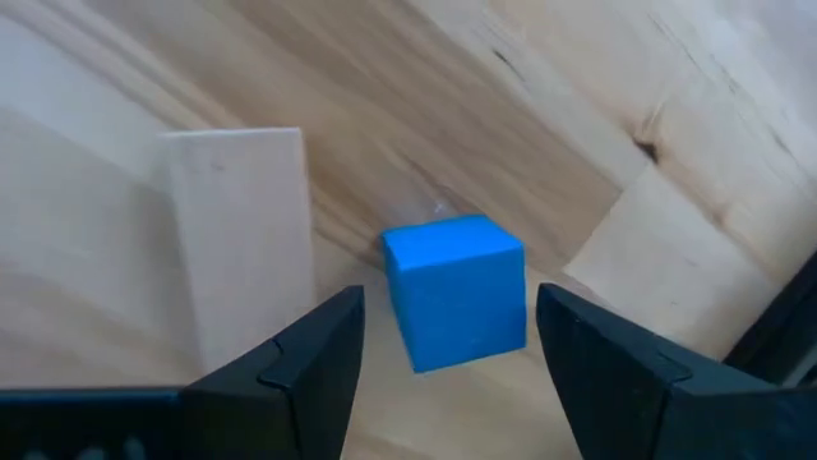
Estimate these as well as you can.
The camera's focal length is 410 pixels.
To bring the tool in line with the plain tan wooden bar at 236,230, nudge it left.
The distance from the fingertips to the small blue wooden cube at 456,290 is 1.0 cm.
